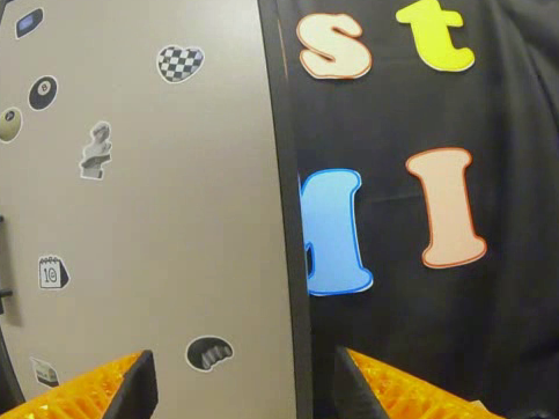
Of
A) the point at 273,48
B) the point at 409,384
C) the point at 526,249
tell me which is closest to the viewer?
the point at 409,384

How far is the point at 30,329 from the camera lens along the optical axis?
0.343 m

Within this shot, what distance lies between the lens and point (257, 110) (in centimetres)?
32.0

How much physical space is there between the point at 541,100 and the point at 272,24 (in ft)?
2.877

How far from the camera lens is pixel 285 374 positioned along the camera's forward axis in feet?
1.052

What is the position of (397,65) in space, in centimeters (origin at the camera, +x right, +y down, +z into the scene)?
(31.6, -42.1, 86.7)

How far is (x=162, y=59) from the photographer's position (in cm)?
33.0

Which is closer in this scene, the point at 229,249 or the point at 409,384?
the point at 409,384

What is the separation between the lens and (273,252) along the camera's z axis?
0.320m

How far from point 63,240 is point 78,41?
25.9 centimetres

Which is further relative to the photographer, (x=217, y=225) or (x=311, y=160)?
(x=311, y=160)

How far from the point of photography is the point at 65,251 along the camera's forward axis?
33.9 cm

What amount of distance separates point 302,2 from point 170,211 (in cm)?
92.8

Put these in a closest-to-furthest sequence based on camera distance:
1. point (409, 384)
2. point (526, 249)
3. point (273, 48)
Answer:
point (409, 384) → point (273, 48) → point (526, 249)

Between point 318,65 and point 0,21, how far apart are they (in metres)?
0.758

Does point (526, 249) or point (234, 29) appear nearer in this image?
point (234, 29)

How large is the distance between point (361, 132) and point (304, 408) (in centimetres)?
73.7

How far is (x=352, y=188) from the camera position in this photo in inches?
35.43

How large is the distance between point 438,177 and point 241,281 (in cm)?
69.1

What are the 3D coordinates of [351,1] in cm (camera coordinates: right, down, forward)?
(22.2, -67.0, 89.6)

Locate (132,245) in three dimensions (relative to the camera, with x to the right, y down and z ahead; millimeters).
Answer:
(-140, 40, 333)

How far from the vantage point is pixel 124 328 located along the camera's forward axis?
1.099ft

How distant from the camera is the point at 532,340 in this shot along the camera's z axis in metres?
0.756
